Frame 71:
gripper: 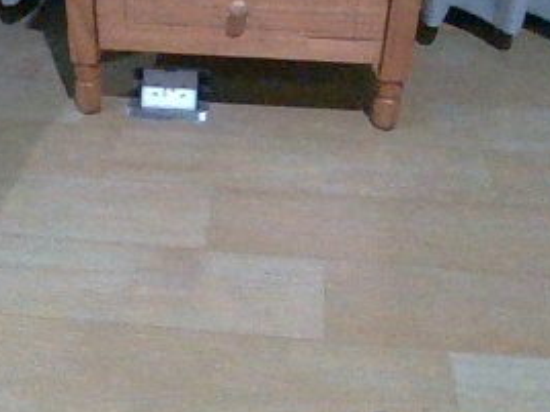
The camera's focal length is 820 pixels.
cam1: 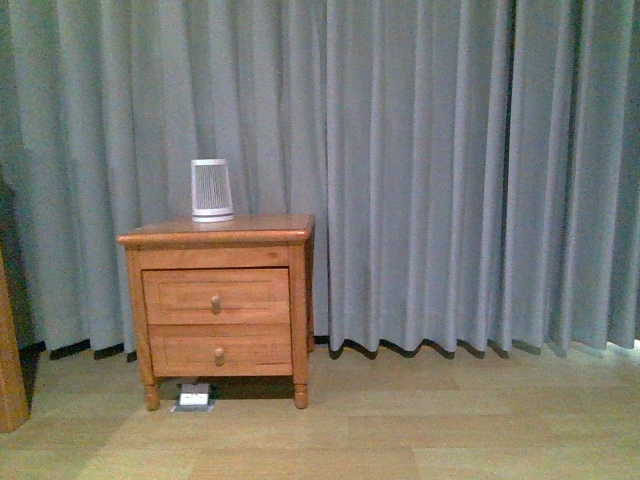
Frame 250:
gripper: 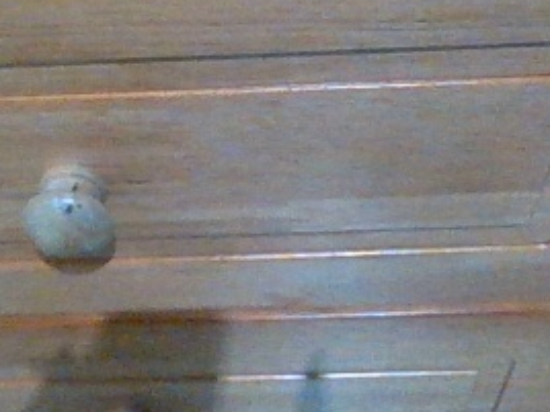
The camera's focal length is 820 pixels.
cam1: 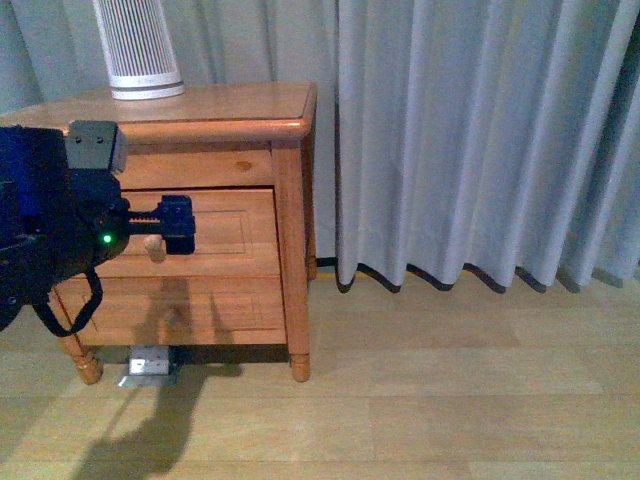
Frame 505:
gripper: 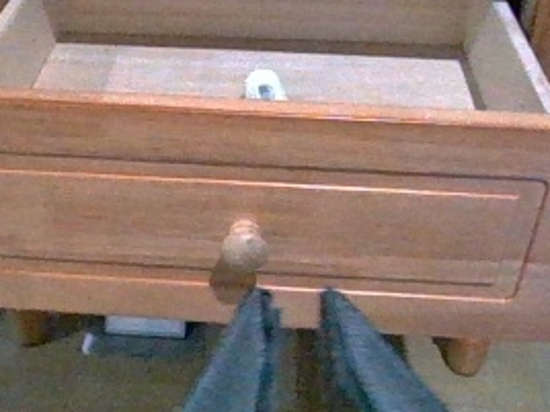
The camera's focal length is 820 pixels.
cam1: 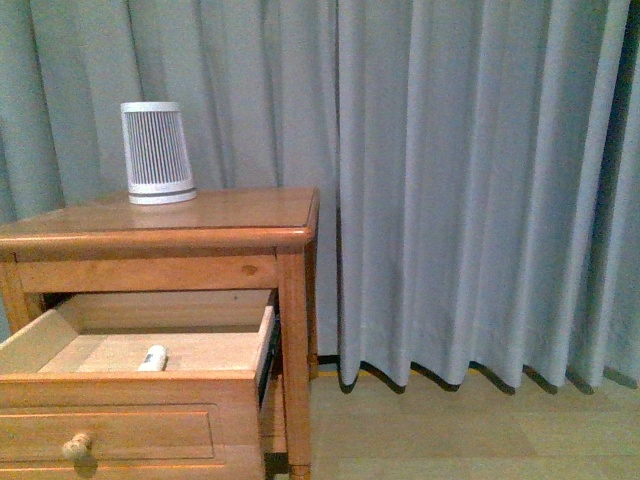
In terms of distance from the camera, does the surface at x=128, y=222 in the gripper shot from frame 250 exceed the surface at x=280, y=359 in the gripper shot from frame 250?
nope
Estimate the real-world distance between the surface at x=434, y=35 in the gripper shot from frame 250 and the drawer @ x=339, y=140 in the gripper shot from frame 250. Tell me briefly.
I get 4.1 cm.
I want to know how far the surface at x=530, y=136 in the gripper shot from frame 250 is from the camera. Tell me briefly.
Roughly 23.0 cm.
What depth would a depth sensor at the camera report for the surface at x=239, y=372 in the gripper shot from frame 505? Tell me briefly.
8.3 cm, roughly.
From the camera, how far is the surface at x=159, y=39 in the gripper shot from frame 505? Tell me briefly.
That's 65.5 cm.
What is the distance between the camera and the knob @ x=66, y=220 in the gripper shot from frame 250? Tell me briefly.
Its depth is about 23.6 cm.
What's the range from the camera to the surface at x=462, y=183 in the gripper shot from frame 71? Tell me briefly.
Maybe 106.1 cm.
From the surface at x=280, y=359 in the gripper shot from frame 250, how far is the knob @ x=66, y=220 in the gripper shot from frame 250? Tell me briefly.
Close to 11.2 cm.
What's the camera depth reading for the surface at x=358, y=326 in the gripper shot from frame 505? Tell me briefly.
9.3 cm from the camera.
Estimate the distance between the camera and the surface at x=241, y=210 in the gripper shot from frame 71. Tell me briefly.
98.9 cm.
